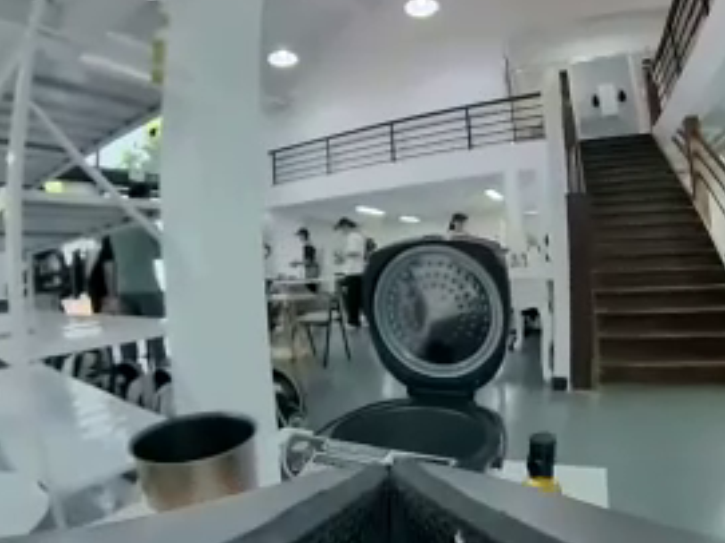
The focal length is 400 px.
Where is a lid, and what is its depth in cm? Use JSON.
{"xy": [440, 314], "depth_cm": 67.9}
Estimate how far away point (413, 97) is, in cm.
642.7
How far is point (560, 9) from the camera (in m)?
5.231
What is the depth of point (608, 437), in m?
1.869
